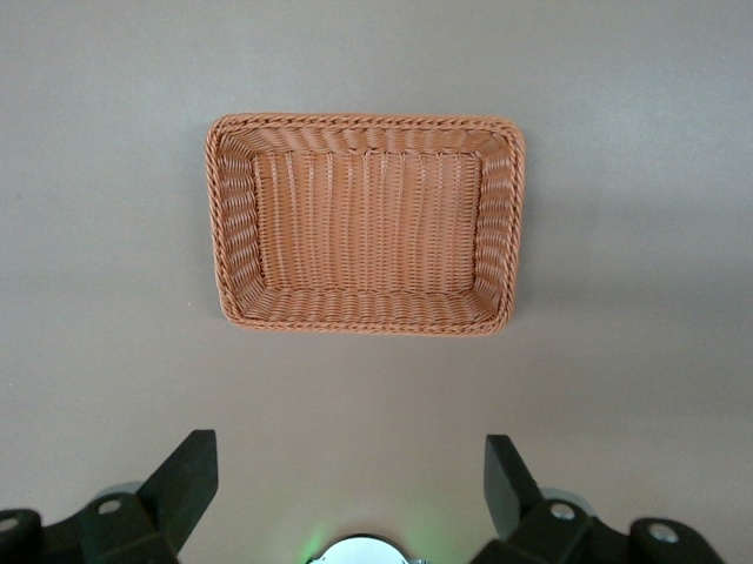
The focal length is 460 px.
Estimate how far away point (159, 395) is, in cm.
64.7
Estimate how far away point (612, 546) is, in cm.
9.9
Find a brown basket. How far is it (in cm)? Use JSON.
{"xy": [365, 223], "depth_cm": 56.7}
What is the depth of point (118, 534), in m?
0.096
